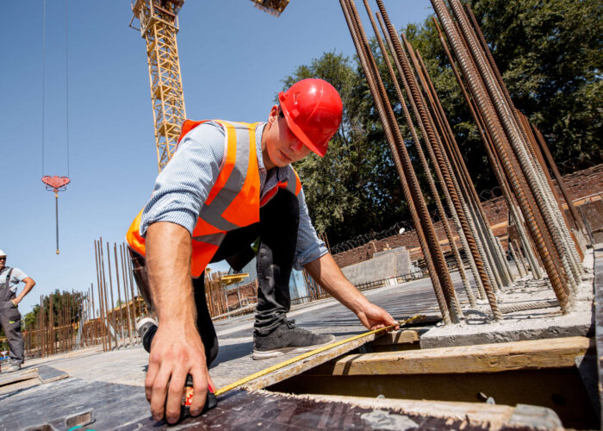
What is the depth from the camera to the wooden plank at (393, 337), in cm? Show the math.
Edges: (374, 339), (419, 335)
Physical size across the line of sight ≈ 21.7 cm
Apparent size = √((419 − 374)² + (339 − 335)²) = 45 px
Focal length ≈ 320 px
Depth = focal length × physical size / apparent size = 320 × 21.7 / 45 = 154.3 cm
